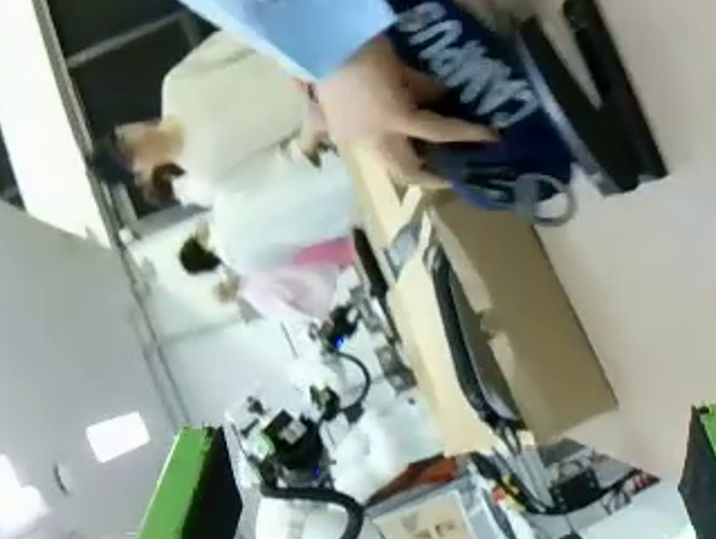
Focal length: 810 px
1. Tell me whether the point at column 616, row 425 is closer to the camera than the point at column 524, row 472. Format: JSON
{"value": true}
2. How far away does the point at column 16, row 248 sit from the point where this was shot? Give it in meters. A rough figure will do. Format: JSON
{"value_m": 4.4}
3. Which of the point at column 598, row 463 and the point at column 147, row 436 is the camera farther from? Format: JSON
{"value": "point at column 147, row 436"}
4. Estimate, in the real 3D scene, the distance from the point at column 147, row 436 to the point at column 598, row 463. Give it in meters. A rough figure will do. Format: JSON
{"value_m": 3.5}
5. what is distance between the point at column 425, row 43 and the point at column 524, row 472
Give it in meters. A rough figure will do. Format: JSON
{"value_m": 2.1}
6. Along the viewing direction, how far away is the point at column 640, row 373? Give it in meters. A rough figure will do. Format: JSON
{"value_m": 0.6}
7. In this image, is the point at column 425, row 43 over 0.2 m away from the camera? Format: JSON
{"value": true}
